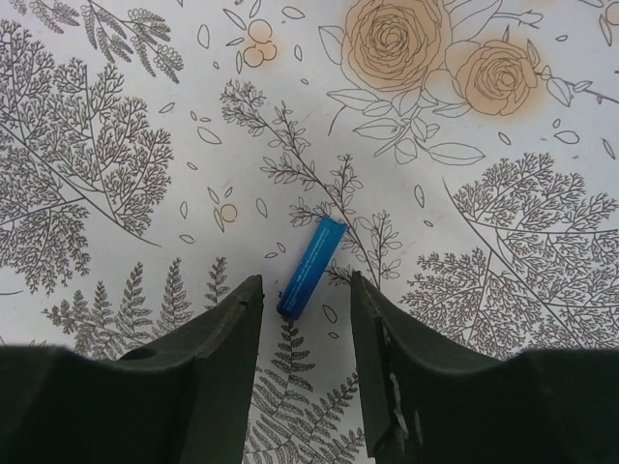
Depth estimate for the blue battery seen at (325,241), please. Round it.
I'd estimate 15 centimetres.
